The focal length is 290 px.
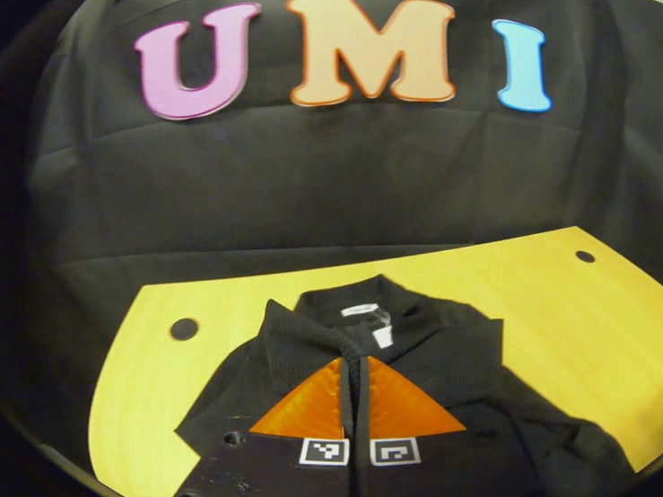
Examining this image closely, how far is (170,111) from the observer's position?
18.25 inches

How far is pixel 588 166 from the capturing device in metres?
0.534

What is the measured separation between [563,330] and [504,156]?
0.446 meters

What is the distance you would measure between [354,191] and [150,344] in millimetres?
492

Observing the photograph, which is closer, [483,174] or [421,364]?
[421,364]

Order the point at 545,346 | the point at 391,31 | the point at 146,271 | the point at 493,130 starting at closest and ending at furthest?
the point at 545,346 < the point at 391,31 < the point at 493,130 < the point at 146,271

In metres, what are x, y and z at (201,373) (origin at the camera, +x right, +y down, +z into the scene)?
(-0.160, 0.171, 0.287)

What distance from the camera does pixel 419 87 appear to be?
46.5 centimetres

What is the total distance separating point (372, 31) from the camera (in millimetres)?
391

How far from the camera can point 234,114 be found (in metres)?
0.482

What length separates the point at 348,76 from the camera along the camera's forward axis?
44.9cm

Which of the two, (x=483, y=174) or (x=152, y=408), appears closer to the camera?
(x=152, y=408)

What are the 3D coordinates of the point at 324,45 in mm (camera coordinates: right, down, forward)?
(-26, -432, 405)

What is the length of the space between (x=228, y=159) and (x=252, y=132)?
7.9 centimetres

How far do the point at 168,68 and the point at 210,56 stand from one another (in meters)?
0.104

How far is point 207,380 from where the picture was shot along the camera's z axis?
27.8cm

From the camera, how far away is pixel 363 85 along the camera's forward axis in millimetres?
461

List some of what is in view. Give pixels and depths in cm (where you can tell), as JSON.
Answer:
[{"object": "black button-up garment", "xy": [466, 359]}, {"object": "yellow table", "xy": [592, 323], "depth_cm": 29.7}]
